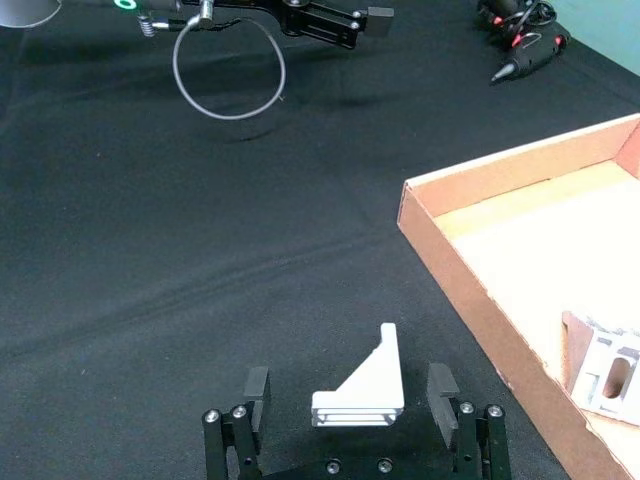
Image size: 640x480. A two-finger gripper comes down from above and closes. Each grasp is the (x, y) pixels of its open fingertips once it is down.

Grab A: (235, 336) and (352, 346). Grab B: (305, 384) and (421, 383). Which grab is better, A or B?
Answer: B

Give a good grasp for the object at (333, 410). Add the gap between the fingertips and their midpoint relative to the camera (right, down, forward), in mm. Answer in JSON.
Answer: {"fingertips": [[323, 375], [419, 400]], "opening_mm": 49, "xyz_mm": [26, 75, 199]}

